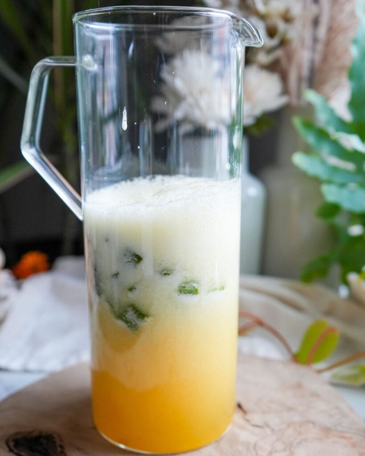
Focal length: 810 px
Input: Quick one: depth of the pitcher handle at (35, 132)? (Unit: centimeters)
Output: Maybe 46.3 cm.
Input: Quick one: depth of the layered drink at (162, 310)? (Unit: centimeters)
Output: Maybe 43.2 cm.
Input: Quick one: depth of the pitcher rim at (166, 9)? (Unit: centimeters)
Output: Maybe 41.0 cm.
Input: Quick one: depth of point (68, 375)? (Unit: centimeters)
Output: Maybe 53.5 cm.
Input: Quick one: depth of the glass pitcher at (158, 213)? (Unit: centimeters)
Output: Maybe 42.0 cm.
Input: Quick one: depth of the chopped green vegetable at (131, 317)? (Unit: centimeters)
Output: Maybe 43.6 cm.
